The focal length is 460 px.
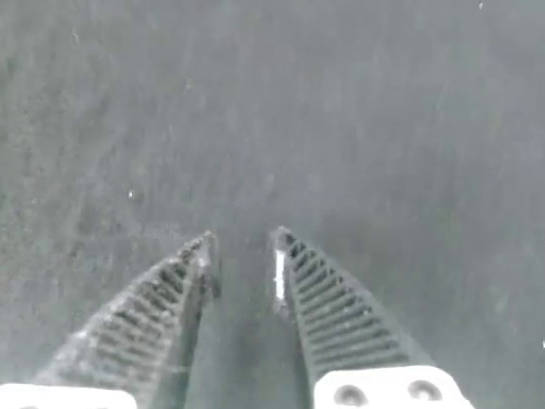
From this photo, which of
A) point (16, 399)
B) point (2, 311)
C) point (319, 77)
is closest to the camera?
point (16, 399)

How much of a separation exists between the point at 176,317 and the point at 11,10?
127 millimetres

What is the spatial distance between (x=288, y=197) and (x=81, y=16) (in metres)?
0.099

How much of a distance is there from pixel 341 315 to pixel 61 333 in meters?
0.091

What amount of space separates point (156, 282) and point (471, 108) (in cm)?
15.6

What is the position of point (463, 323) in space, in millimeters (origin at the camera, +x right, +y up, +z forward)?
(72, -45, 180)

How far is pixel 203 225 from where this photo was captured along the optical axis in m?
0.158

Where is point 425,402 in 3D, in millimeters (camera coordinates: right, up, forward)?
(25, -32, 78)

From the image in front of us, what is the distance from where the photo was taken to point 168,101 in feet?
0.530

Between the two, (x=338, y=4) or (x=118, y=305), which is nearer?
(x=118, y=305)

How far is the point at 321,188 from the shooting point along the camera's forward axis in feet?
0.570

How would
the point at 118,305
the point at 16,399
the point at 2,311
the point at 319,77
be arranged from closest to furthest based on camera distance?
the point at 16,399, the point at 118,305, the point at 2,311, the point at 319,77

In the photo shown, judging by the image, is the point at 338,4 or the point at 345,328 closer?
the point at 345,328

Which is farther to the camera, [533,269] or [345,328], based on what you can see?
[533,269]

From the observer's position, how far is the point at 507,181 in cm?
19.5

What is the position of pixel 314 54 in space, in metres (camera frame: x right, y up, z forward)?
(0.017, 0.060, 0.182)

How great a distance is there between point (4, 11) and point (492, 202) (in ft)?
0.646

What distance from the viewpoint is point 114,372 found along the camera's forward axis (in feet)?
0.273

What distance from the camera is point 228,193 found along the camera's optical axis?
0.534ft

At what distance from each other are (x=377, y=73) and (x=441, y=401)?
14.2 cm

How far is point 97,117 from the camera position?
15.4cm

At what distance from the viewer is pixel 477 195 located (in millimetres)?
191

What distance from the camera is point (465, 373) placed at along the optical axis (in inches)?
6.92
